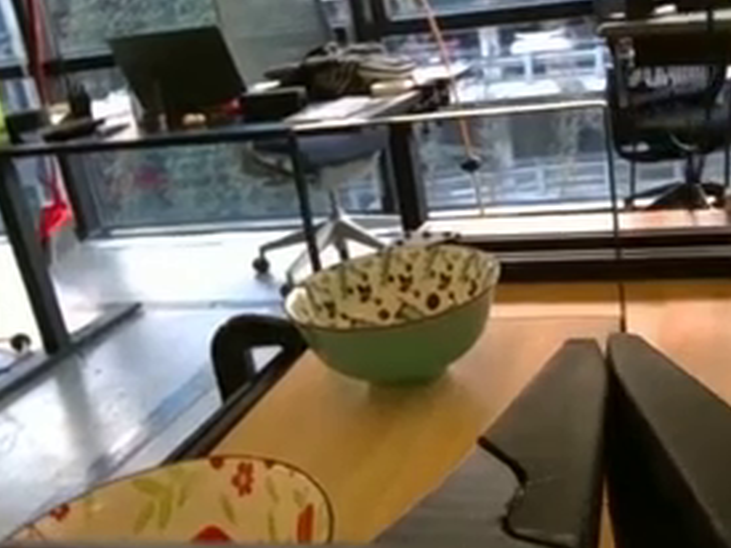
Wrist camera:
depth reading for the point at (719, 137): 2.35 m.
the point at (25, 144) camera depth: 2.37 m.
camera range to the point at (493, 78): 3.28 m.
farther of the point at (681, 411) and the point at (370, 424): The point at (370, 424).
